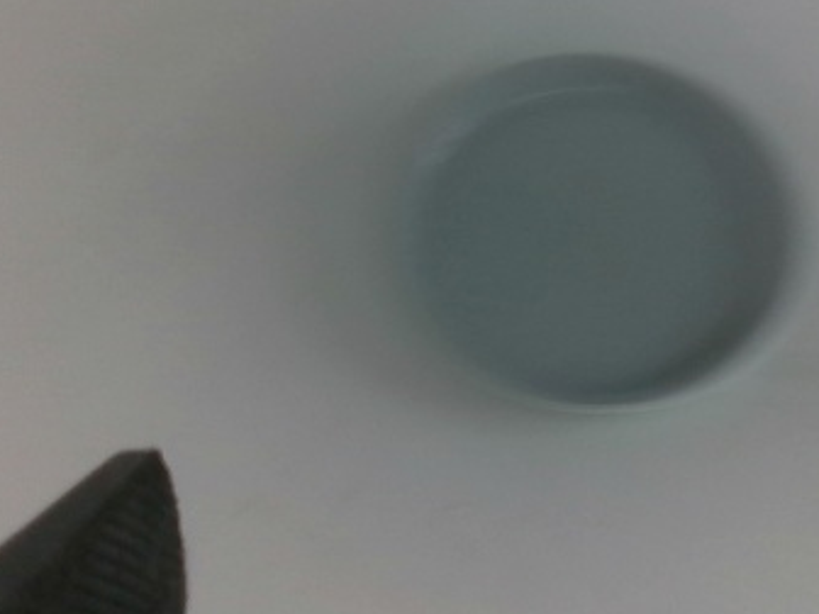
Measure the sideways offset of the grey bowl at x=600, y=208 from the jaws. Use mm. right by 50 millimeters
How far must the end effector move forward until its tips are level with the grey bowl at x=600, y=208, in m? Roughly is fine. 0.40 meters
